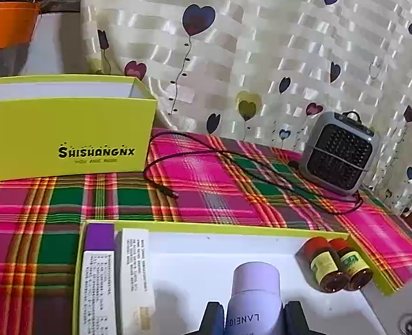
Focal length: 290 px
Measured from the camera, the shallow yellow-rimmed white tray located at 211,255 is 9.9 inches away.
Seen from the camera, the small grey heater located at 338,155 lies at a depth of 17.9 inches.
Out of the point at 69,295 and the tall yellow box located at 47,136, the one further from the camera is the tall yellow box located at 47,136.
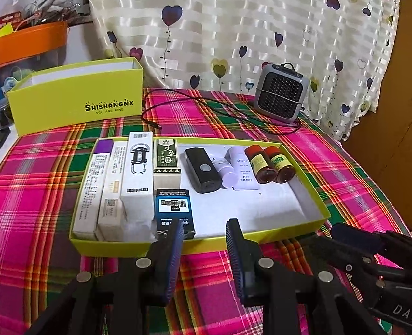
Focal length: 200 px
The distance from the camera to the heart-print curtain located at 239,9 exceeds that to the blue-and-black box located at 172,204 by 11.9 inches.
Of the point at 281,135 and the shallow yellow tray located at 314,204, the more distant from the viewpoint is the point at 281,135.
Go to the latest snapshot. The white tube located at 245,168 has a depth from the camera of 10.6 inches.
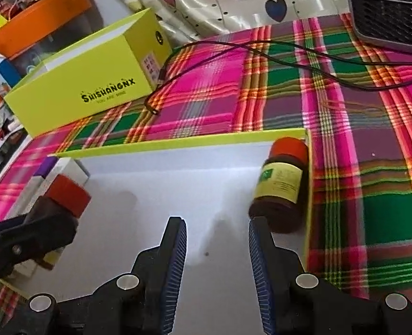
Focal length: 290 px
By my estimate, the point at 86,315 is 2.8 inches from the camera.
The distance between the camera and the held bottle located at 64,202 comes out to 6.4 inches.
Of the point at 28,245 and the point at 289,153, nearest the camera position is the point at 28,245.
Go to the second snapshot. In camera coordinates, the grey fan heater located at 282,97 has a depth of 17.1 inches.
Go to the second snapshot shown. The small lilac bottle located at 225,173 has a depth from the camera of 9.4 inches.
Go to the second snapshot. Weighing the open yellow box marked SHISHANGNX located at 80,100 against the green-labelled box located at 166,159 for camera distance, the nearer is the green-labelled box.
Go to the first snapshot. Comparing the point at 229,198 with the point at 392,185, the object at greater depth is the point at 392,185.
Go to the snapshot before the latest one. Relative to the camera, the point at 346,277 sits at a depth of 6.9 inches.
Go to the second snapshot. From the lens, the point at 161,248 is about 3.6 inches away.
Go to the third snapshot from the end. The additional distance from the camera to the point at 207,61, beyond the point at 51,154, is 9.3 inches.
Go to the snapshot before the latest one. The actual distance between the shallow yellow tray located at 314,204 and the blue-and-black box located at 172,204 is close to 7.2 inches.
